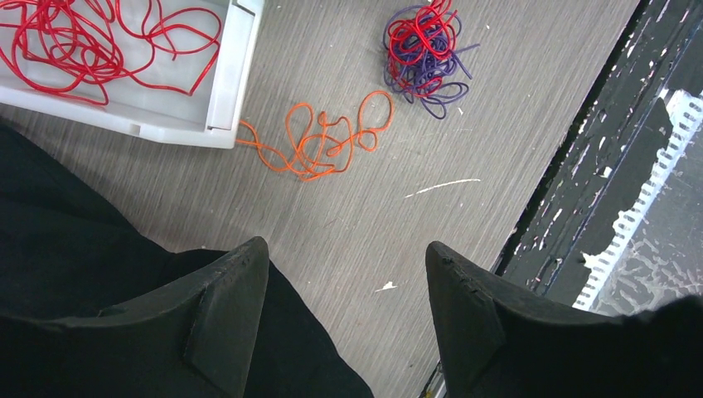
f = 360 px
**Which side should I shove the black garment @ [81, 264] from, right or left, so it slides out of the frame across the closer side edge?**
right

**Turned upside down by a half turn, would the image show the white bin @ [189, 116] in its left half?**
no

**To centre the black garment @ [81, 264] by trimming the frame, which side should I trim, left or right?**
right

